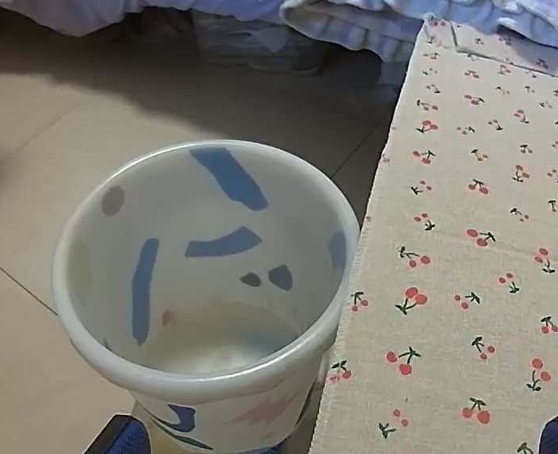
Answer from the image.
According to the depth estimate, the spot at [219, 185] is 37 cm from the camera.
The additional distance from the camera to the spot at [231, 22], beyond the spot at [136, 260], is 56 cm.
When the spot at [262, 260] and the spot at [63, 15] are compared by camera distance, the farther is the spot at [63, 15].
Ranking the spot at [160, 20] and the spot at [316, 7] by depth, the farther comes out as the spot at [160, 20].
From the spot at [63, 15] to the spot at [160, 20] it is 25 cm.
